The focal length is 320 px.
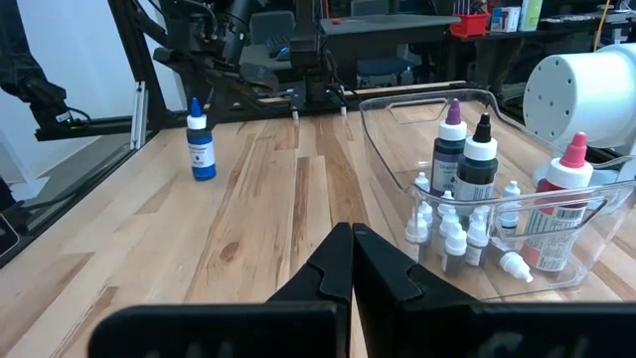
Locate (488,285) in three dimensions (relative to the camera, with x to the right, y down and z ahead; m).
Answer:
(0.141, 0.090, 0.275)

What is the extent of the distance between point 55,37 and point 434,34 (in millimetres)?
2527

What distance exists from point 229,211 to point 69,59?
106.46 inches

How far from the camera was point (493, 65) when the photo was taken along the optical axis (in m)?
2.85

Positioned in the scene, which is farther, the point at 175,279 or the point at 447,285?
the point at 175,279

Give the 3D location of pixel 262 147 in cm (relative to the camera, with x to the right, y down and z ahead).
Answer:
(-11.1, -6.0, 58.8)

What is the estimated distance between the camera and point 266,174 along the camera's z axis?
49.2 centimetres

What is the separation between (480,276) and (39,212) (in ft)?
1.76

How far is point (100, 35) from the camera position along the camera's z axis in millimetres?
2541

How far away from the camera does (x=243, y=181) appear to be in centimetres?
47.9

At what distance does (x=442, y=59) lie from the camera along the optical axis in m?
2.88

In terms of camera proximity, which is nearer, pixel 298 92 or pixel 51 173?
pixel 298 92

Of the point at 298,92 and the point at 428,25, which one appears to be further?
the point at 428,25

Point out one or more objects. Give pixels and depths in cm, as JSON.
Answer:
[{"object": "tub", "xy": [556, 268], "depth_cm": 26.4}, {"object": "blue bottle", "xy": [200, 141], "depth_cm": 46.0}]

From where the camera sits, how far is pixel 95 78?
2.50 meters

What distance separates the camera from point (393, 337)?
6.3 centimetres

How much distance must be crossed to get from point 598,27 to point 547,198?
3522mm

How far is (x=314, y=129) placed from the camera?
651mm
